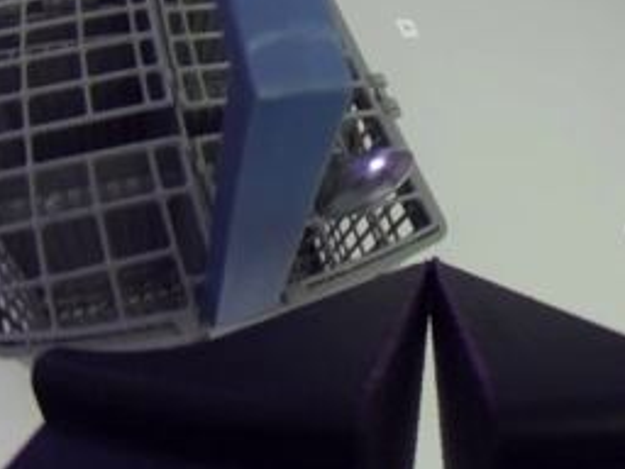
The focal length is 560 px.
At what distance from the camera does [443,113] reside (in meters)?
0.365

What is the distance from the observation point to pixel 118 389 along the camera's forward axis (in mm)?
45

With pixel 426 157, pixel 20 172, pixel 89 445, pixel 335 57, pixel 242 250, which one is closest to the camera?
pixel 89 445

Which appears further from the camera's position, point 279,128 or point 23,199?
point 23,199

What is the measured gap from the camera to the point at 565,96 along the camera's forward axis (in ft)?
1.344

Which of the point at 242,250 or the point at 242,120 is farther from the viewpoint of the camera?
the point at 242,250

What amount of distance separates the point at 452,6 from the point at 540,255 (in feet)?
0.731

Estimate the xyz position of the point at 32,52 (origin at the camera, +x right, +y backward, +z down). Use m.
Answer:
(-0.098, -0.166, -0.055)

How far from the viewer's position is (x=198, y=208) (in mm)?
157

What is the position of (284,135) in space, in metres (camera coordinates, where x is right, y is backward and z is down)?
(-0.004, -0.083, -0.015)

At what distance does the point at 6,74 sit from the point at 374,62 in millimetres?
264

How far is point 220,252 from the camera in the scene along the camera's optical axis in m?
0.113

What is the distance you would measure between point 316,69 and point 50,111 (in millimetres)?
124

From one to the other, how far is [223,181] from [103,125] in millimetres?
92

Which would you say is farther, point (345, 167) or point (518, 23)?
point (518, 23)

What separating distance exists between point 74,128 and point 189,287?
0.065 meters

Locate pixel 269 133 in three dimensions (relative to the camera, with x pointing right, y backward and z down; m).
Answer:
(-0.006, -0.081, -0.015)

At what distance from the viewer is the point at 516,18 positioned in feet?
1.438

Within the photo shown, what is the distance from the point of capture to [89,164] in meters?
0.154

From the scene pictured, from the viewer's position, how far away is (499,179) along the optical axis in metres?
0.354

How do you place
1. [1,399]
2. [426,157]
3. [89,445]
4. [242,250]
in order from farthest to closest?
[426,157] > [1,399] > [242,250] > [89,445]

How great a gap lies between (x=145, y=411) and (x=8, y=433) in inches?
9.12

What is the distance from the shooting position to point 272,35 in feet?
0.247
